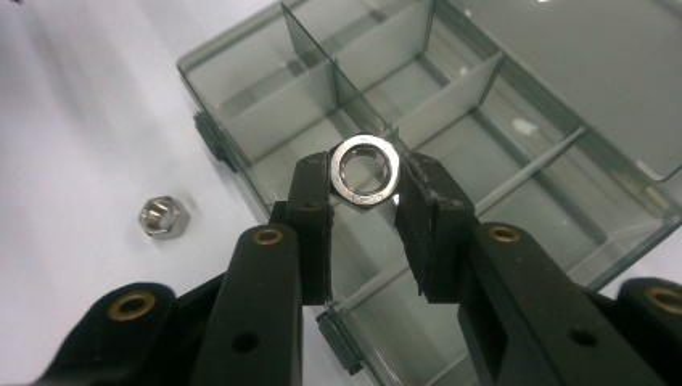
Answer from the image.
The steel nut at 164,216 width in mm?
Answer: 24 mm
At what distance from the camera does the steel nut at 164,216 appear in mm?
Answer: Depth: 182 mm.
